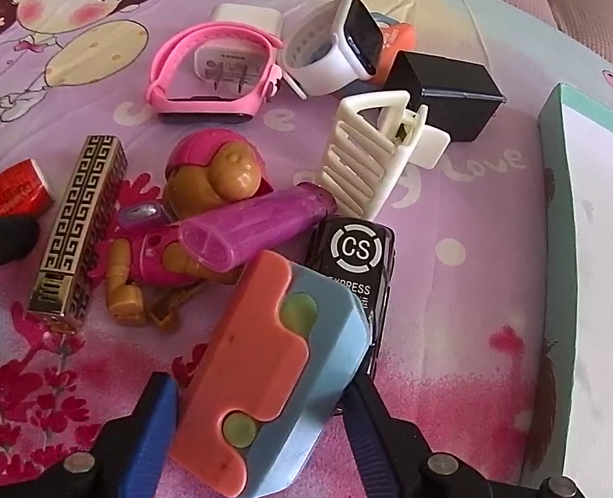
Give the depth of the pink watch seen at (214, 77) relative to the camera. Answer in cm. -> About 20.3 centimetres
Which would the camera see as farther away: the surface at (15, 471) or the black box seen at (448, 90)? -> The black box seen at (448, 90)
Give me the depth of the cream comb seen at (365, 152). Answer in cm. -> About 15.0 centimetres
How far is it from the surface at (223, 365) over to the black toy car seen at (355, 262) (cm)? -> About 5.5 centimetres
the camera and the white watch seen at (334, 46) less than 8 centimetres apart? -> Nope
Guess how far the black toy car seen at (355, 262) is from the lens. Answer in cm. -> About 14.0 centimetres
